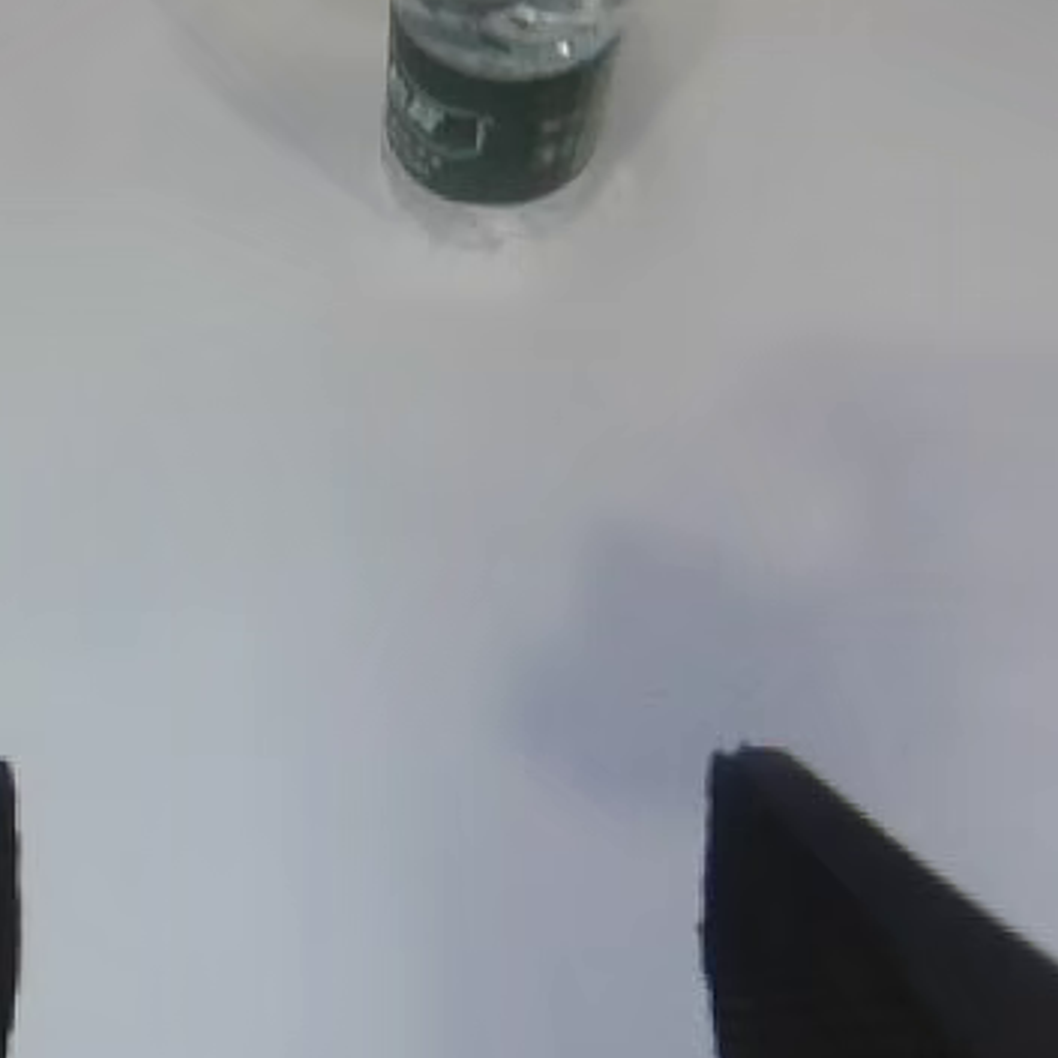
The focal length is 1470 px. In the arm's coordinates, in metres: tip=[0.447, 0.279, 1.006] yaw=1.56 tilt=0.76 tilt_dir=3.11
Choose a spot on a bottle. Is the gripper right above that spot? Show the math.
Bottle: pixel (514, 7)
Going straight down, the gripper lands at: (326, 995)
Error right in the image ≈ 0.038 m
Error up in the image ≈ 0.202 m
Image right, in the arm's axes = (cos(yaw), sin(yaw)) = (cos(1.56), sin(1.56)) = (0.011, 1.000)
Image up, in the arm's axes = (-sin(yaw), cos(yaw)) = (-1.000, 0.011)
Move = error right × image right + error up × image up = 0.038 × (0.011, 1.000) + 0.202 × (-1.000, 0.011) = (-0.202, 0.040) m
Goal = tip + move = (0.447, 0.279) + (-0.202, 0.040) = (0.245, 0.319) m
Length of the move = √((-0.202)² + 0.040²) = 0.206 m
Lined up (within 0.02 m)? 0.206 ≥ 0.02, so no
